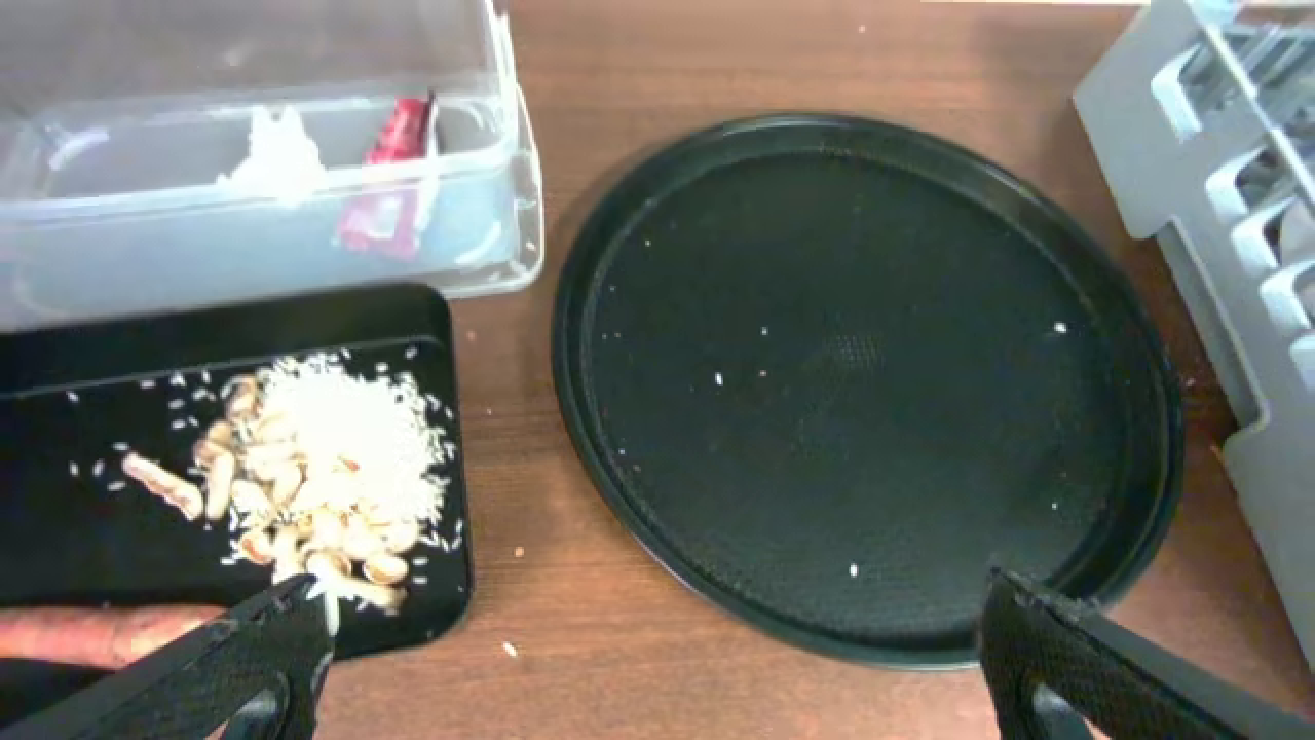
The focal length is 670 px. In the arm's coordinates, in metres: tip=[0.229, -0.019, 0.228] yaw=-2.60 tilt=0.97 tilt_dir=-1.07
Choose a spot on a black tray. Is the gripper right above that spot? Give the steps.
Black tray: at (97, 545)
Going straight down, the gripper lands at: (620, 702)
Offset right in the picture ≈ -0.254 m
Offset up in the picture ≈ 0.063 m
Picture right, in the arm's axes = (cos(yaw), sin(yaw)) = (cos(-2.60), sin(-2.60)) = (-0.857, -0.516)
Picture up, in the arm's axes = (-sin(yaw), cos(yaw)) = (0.516, -0.857)
Move = offset right × picture right + offset up × picture up = -0.254 × (-0.857, -0.516) + 0.063 × (0.516, -0.857) = (0.250, 0.077) m
Target = tip + move = (0.229, -0.019) + (0.250, 0.077) = (0.479, 0.058) m
Distance to move = √(0.250² + 0.077²) = 0.262 m
Lined up (within 0.02 m)? 0.262 ≥ 0.02, so no
